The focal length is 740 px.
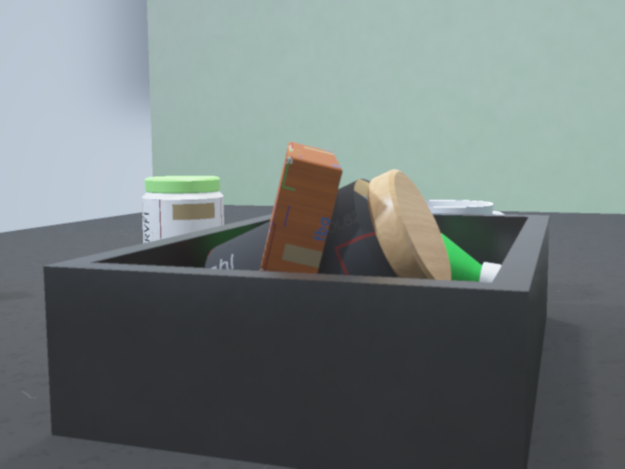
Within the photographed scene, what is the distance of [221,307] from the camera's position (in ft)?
0.963

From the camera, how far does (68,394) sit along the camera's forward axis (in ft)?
1.057

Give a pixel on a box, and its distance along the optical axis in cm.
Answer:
[301, 210], 35.3 cm

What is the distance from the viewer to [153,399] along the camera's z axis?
30.9 centimetres

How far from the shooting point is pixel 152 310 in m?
0.304

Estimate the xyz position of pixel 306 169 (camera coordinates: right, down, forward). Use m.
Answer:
(-0.003, -0.030, 0.349)

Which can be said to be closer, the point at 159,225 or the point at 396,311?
the point at 396,311

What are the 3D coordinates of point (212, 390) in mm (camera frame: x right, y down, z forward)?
(-40, 63, 299)

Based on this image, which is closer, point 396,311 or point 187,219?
point 396,311

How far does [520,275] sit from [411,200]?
105mm

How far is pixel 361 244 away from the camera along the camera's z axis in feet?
1.164

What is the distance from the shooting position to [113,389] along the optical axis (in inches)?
12.38

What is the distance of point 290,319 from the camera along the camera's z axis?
0.285m

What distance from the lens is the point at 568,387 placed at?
15.16 inches

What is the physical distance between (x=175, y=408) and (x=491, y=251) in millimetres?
304

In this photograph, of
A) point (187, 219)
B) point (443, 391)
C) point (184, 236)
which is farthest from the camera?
point (187, 219)

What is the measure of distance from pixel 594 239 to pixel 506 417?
0.800 m

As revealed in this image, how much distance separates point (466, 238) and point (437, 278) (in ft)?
0.616
